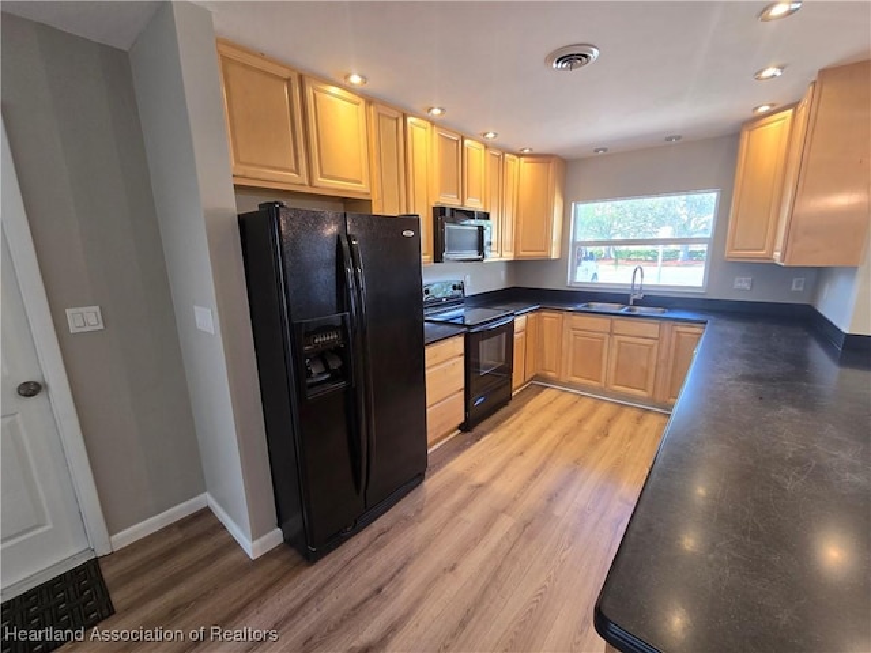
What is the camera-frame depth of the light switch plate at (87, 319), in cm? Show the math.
Edge pixels: (67, 321), (102, 316)
Physical size parallel to the image plane ≈ 15.9 cm
Apparent size = sqrt((102 - 67)^2 + (321 - 316)^2) = 35 px
Focal length ≈ 360 px
Distance = focal length * physical size / apparent size = 360 * 15.9 / 35 = 163.5 cm
